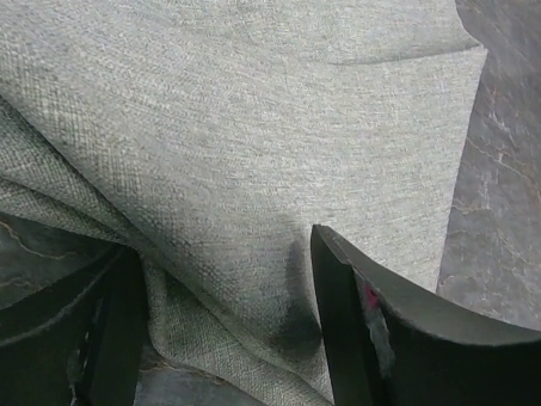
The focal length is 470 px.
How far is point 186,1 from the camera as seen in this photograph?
172 mm

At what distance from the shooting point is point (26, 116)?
100 mm

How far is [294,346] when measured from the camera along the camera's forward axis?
0.490 ft

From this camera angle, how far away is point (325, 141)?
0.193 meters

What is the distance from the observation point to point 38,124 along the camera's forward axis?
0.101 m

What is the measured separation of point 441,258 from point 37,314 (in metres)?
0.198

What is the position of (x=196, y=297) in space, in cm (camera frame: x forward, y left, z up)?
(14.0, 2.2, -2.8)

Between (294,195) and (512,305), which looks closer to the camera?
(294,195)

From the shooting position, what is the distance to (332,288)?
0.121 meters

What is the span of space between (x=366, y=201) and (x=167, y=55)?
4.03 inches

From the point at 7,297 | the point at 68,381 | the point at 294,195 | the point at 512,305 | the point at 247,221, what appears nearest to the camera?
the point at 68,381

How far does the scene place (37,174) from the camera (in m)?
0.107

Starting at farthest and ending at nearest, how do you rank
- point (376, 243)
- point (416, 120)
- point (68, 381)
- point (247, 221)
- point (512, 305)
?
point (512, 305)
point (416, 120)
point (376, 243)
point (247, 221)
point (68, 381)

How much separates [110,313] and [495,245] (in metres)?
0.263

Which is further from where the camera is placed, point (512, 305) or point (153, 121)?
point (512, 305)

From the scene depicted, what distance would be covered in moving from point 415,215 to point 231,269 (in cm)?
11.9

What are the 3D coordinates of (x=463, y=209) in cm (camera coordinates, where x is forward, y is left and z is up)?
(28.2, -11.3, -0.3)

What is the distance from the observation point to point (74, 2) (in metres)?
0.125

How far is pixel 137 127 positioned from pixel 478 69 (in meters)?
0.235

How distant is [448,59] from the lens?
0.274 meters

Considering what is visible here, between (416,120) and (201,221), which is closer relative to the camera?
(201,221)

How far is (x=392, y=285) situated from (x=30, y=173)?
0.279ft

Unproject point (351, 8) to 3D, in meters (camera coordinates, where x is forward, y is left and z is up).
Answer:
(0.242, -0.043, 0.102)
